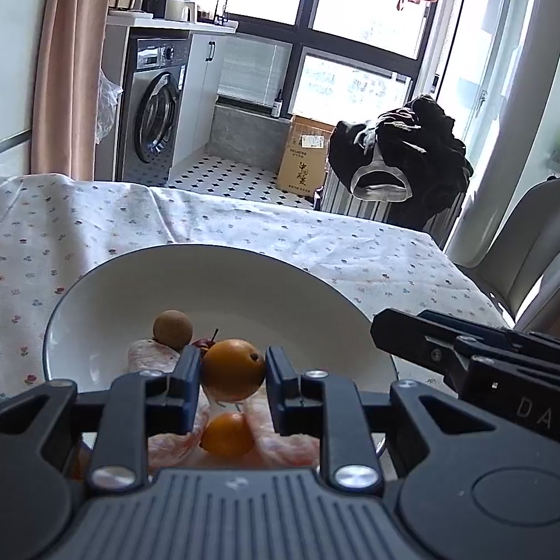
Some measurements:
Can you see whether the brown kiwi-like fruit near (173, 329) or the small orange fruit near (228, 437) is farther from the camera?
The brown kiwi-like fruit.
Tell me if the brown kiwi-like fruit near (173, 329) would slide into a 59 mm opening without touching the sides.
Yes.
